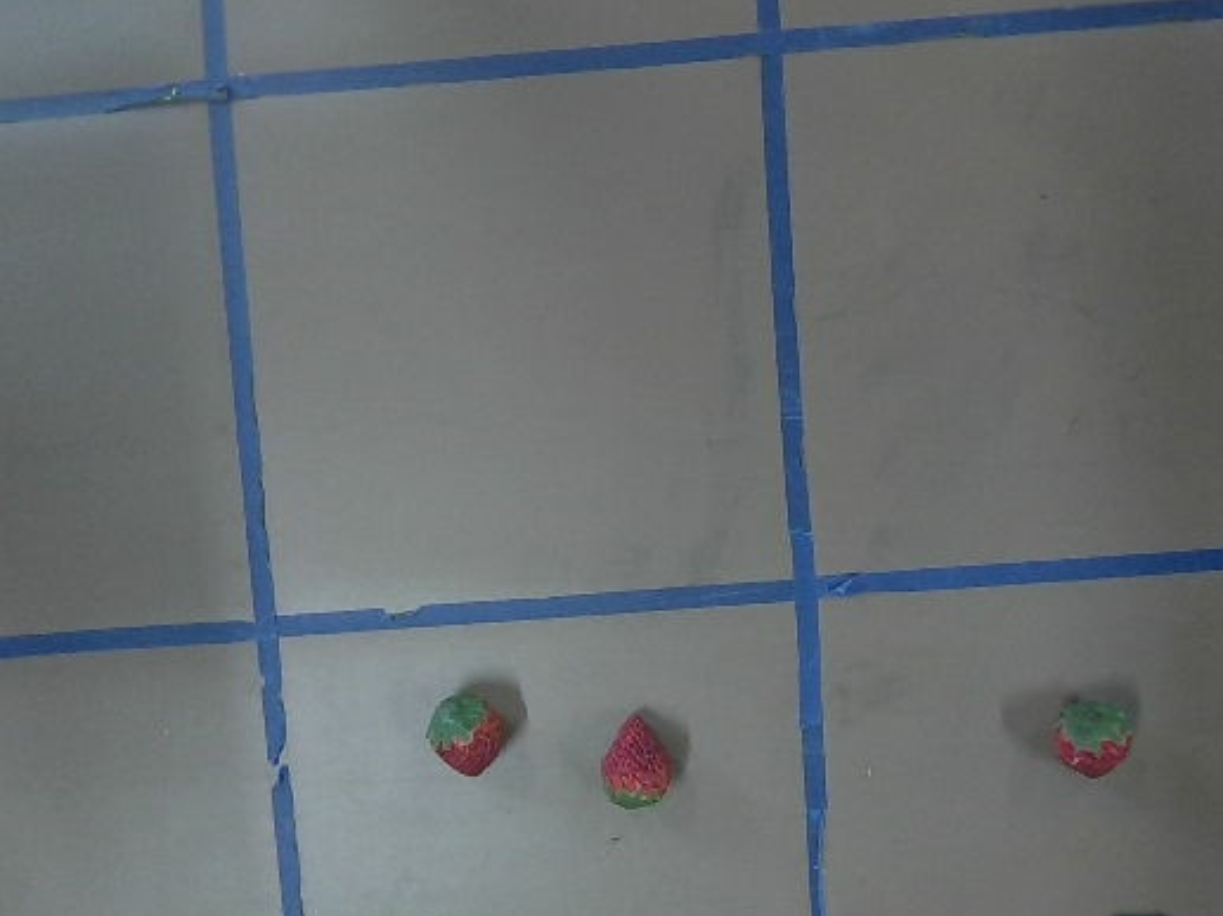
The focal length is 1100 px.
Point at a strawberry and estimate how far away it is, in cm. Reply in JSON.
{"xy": [637, 763], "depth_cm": 47.3}
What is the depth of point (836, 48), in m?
0.475
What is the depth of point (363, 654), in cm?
49.7
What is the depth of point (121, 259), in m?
0.486
